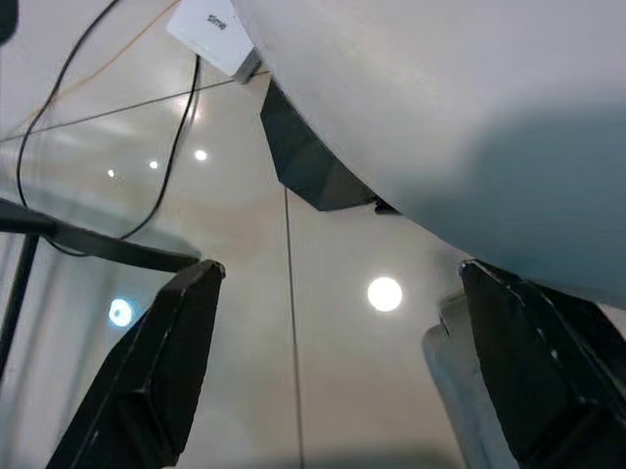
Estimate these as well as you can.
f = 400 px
[INFO] point <141, 270> / the chair seat at pixel <450, 106> distance: 610 mm.
[INFO] depth to point <493, 191>: 82 mm.
[INFO] point <531, 445> camera depth: 72 mm.
[INFO] depth reading for the chair seat at pixel <450, 106>: 77 mm.
[INFO] point <141, 270> depth from viewpoint: 607 mm.
